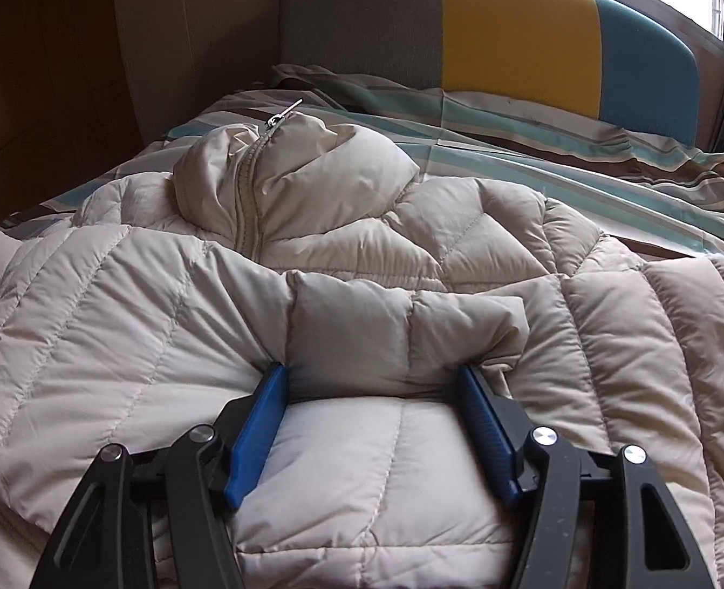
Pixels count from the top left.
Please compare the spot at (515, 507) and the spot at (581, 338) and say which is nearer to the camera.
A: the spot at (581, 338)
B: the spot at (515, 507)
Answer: B: the spot at (515, 507)
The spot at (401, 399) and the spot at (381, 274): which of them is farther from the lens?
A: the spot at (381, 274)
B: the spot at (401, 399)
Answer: A: the spot at (381, 274)
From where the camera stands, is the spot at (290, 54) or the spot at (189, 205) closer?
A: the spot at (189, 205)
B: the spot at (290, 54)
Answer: A: the spot at (189, 205)
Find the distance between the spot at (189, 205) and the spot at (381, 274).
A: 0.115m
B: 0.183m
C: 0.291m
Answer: A: 0.115m
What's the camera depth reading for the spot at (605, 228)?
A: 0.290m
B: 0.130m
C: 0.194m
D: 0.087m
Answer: A: 0.290m
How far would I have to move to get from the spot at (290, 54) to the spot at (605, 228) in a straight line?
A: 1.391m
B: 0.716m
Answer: B: 0.716m
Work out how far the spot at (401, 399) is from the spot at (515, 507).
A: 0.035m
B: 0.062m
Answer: B: 0.062m
